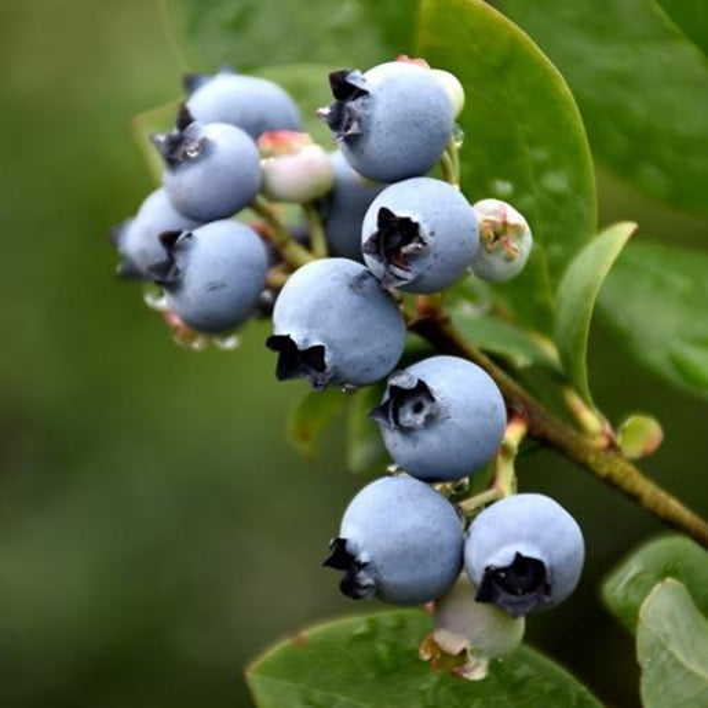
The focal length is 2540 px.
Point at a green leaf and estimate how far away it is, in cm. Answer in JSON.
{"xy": [584, 300], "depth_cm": 29.8}
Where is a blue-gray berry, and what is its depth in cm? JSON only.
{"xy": [335, 325], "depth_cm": 27.5}
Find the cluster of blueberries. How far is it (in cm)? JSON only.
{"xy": [361, 318], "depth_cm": 27.7}
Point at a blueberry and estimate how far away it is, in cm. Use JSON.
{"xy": [398, 543], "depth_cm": 27.2}
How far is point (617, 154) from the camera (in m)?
0.351
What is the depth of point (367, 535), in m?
0.273
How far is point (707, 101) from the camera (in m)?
0.339
